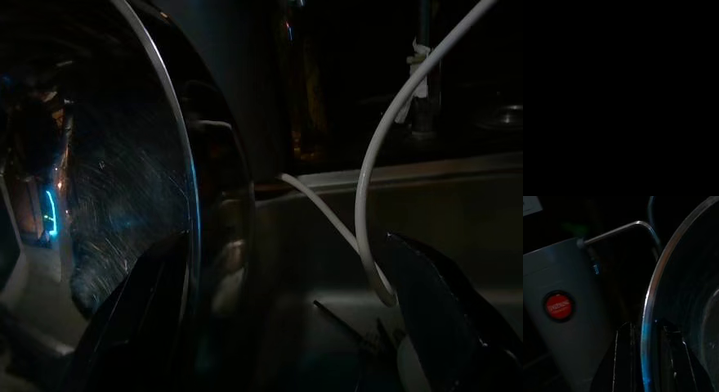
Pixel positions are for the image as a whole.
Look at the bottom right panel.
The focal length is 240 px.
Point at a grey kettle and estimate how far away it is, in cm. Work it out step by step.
Pixel: (563, 326)
Edge pixels: (539, 332), (603, 299)
Size in pixels = √((603 − 539)² + (332 − 299)²) = 72 px
Physical size ≈ 11.5 cm
Distance from the camera = focal length × physical size ÷ size in pixels = 240 × 11.5 ÷ 72 = 38.3 cm
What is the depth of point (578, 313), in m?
0.37
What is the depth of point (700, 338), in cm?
13.2
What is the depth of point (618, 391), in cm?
7.0
